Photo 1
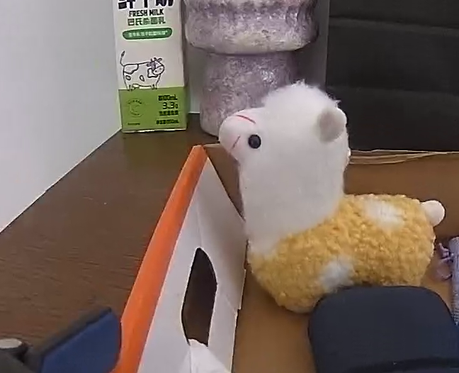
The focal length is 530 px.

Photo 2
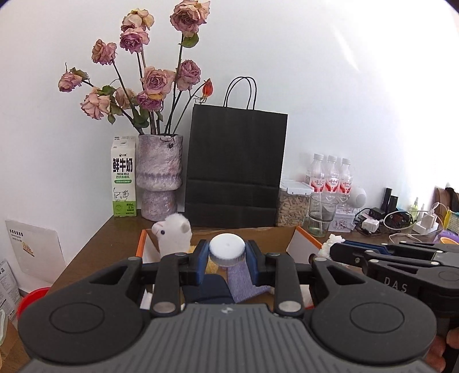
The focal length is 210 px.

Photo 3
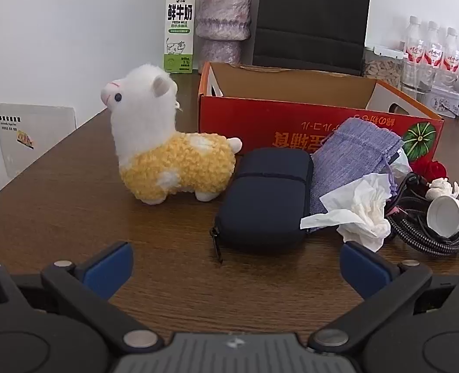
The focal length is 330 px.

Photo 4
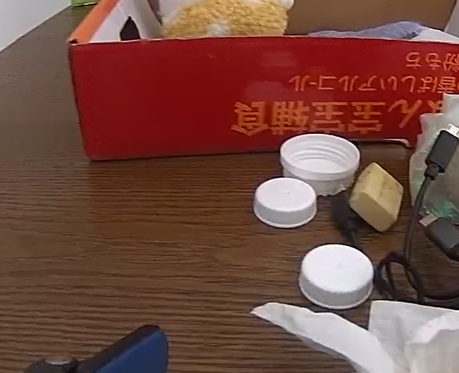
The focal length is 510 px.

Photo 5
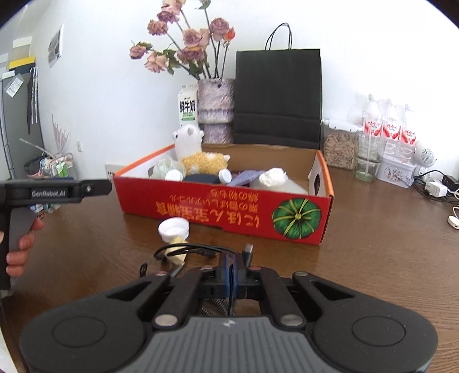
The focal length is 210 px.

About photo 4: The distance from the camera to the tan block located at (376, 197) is 22 cm.
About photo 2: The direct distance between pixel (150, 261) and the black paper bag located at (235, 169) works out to 33 cm.
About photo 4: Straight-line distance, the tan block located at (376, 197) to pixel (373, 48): 8 cm.
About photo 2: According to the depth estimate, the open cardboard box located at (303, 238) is 43 cm from the camera.
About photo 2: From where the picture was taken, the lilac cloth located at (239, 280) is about 36 cm away.
